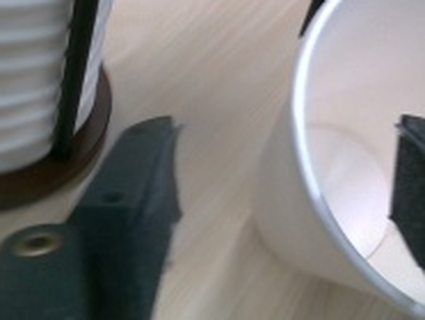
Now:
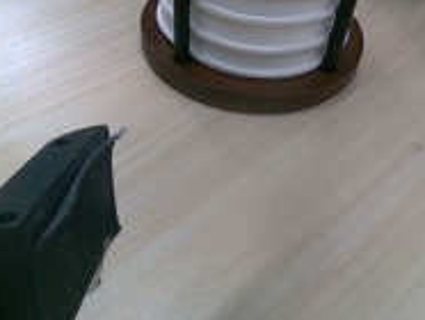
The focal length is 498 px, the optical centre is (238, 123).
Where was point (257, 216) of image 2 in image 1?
out of view
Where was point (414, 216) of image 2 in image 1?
out of view
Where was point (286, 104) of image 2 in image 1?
[6, 200]
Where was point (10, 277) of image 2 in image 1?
on the gripper
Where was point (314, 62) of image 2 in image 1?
[42, 151]
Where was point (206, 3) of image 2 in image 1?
out of view
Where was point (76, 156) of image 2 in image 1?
on the gripper
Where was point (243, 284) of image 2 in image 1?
out of view
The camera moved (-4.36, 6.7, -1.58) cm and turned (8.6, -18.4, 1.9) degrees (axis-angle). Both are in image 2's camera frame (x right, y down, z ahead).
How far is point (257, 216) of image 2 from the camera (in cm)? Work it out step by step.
In image 1: out of view, so can't triangulate
Estimated depth ≈ 17.6 cm
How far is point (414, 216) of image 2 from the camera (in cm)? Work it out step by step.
In image 1: out of view, so can't triangulate
Estimated depth ≈ 18.2 cm
